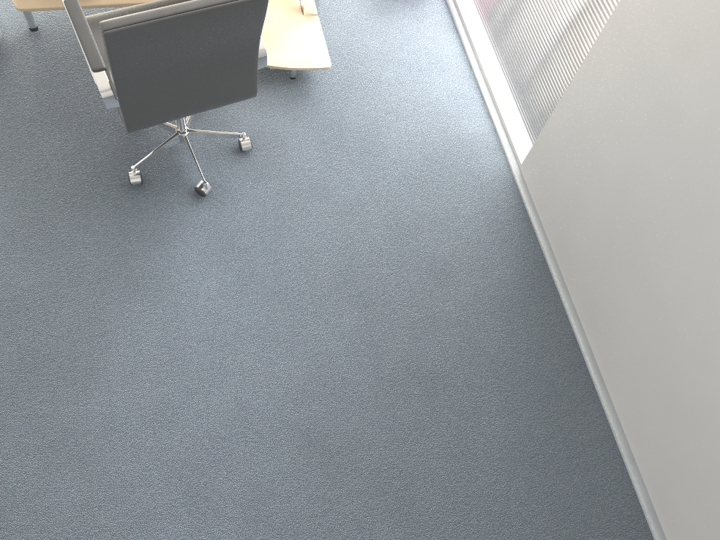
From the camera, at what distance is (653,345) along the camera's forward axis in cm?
228

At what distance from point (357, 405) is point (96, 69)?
4.84 ft

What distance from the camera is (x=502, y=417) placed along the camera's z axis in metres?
2.51

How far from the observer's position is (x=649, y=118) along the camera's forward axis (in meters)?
2.13

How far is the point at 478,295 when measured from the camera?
274cm

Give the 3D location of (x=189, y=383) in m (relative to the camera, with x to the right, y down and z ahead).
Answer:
(-0.63, 0.42, 2.41)

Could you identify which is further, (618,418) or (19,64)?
(19,64)

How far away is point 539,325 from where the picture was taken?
271cm

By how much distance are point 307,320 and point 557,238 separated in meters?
1.13

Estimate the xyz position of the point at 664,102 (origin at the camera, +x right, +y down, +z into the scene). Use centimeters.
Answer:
(96, -53, 205)

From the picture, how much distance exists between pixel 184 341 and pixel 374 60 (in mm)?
1706

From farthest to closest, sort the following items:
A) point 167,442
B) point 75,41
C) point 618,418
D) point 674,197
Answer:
point 75,41 → point 618,418 → point 167,442 → point 674,197

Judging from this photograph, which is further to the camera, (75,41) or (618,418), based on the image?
(75,41)

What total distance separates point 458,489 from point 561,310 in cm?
89

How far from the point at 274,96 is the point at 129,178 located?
0.79 m

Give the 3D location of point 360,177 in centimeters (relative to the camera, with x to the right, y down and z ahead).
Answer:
(0, -42, 293)

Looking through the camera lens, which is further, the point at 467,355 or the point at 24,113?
the point at 24,113

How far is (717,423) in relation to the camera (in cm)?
203

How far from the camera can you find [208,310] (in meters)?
2.55

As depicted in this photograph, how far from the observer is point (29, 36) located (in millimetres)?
3031

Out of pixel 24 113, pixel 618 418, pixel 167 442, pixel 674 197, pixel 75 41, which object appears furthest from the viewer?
pixel 75 41

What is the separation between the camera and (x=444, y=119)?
124 inches

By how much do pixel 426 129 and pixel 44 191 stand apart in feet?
5.62
